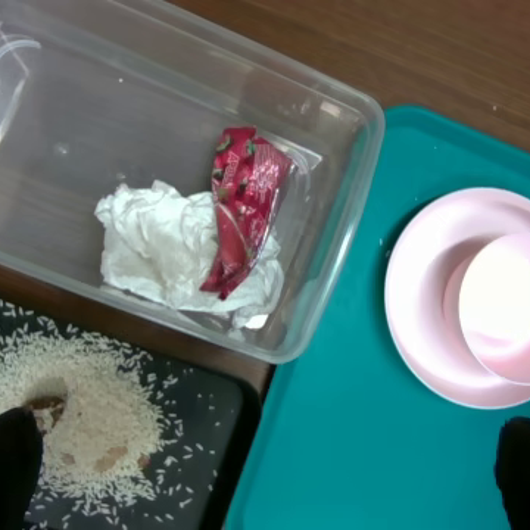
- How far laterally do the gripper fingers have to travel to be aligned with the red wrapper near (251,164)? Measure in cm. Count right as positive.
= -1.5
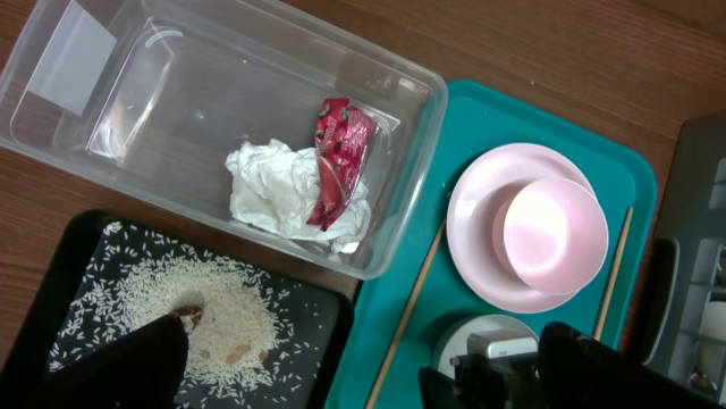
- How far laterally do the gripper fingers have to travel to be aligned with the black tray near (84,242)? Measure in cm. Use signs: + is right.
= -27.0
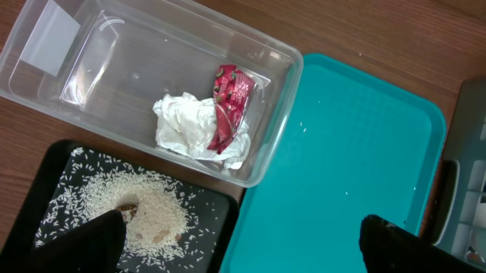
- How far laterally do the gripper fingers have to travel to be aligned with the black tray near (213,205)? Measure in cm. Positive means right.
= -4.6
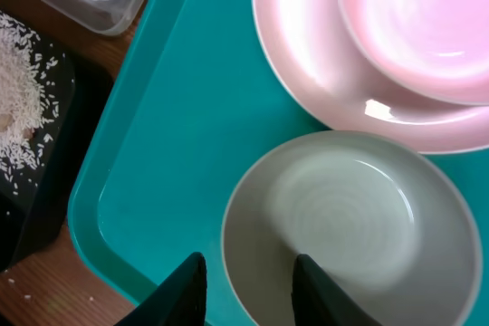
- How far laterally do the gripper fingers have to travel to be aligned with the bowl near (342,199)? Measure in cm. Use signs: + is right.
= 5.7
